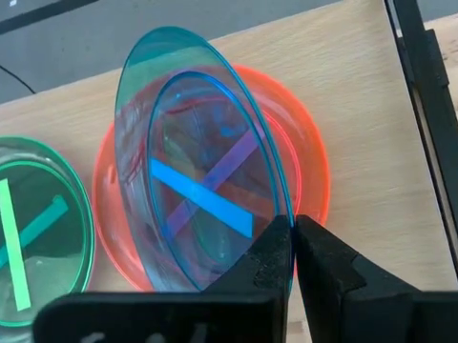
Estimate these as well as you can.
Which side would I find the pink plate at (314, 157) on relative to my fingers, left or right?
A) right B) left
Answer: A
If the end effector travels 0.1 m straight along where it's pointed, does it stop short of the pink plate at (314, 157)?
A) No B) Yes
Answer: A
